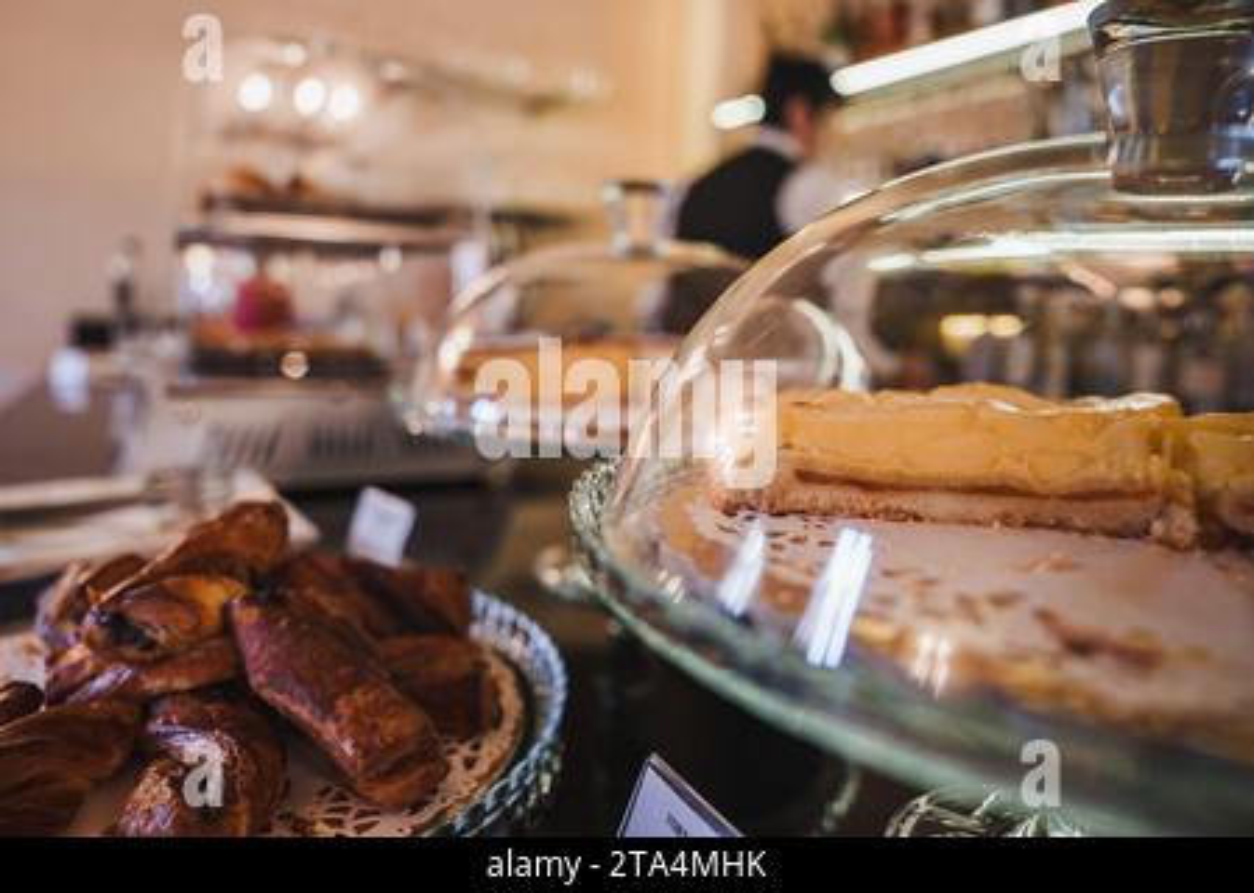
**Question:** Estimate depth: the small label tag at column 671, row 807.
**Answer:** 49.5 cm.

